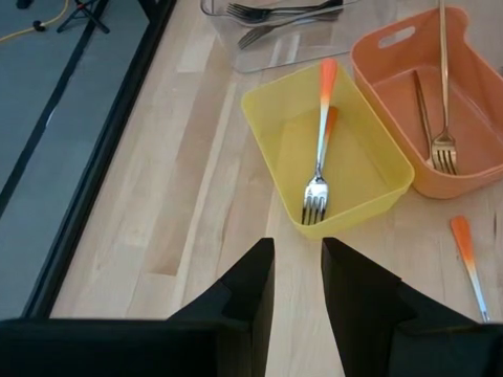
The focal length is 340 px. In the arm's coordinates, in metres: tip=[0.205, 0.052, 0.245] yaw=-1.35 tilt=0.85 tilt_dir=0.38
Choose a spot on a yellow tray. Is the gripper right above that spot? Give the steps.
Yellow tray: pixel (330, 157)
Going straight down, the gripper lands at: (324, 333)
Error right in the image ~ 0.025 m
Error up in the image ~ 0.198 m
Image right, in the arm's axes = (cos(yaw), sin(yaw)) = (cos(-1.35), sin(-1.35)) = (0.219, -0.976)
Image up, in the arm's axes = (-sin(yaw), cos(yaw)) = (0.976, 0.219)
Move = error right * image right + error up * image up = 0.025 * (0.219, -0.976) + 0.198 * (0.976, 0.219) = (0.199, 0.019) m
Goal = tip + move = (0.205, 0.052) + (0.199, 0.019) = (0.404, 0.071) m
Distance to move = sqrt(0.199**2 + 0.019**2) = 0.200 m
Lined up (within 0.02 m)? 0.200 >= 0.02, so no
